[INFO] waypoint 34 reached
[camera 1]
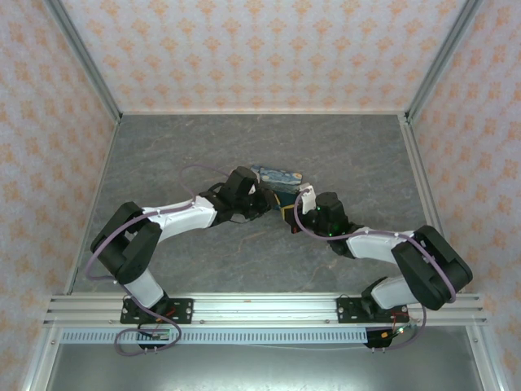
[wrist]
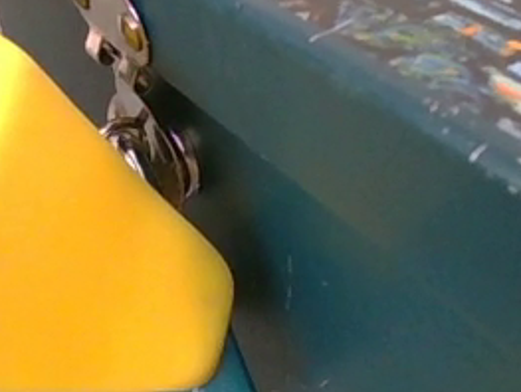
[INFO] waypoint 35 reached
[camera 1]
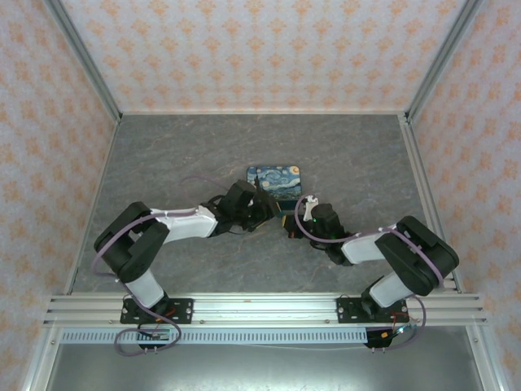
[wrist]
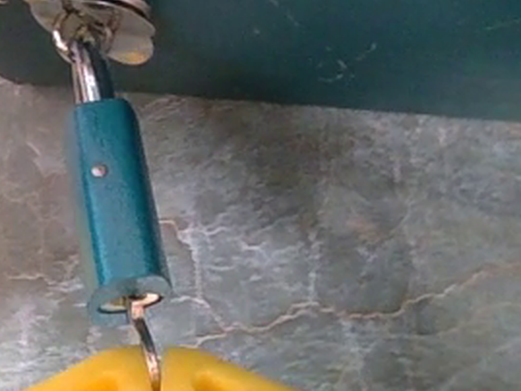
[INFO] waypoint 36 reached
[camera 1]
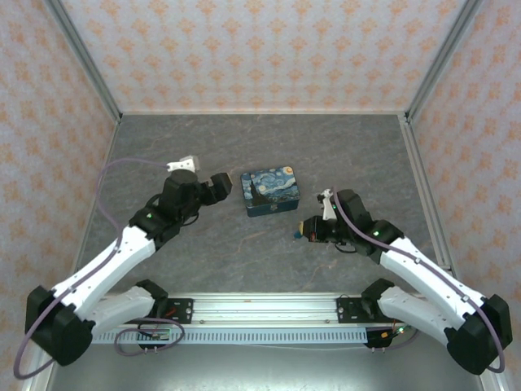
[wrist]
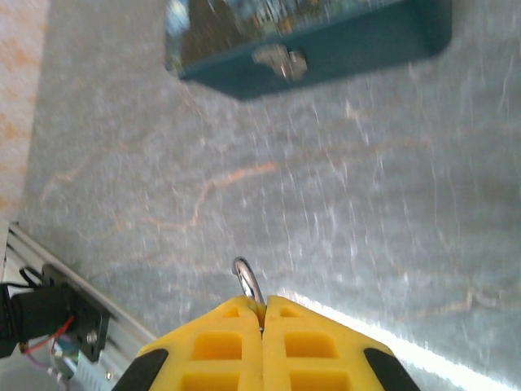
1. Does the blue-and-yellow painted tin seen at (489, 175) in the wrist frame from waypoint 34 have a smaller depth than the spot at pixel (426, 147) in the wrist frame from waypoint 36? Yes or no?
Yes.
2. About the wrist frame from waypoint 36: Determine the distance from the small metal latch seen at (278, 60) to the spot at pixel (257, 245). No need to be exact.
141 mm.
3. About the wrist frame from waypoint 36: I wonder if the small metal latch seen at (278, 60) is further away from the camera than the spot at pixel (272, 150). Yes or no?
No.
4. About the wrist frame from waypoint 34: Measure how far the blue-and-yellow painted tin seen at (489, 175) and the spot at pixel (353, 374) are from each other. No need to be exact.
43 mm.
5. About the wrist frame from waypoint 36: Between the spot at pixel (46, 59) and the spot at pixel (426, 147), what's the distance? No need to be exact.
661 mm.
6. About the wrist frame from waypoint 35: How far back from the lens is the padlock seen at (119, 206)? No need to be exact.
92 mm.
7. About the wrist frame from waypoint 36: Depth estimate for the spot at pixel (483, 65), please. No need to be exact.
174 mm.
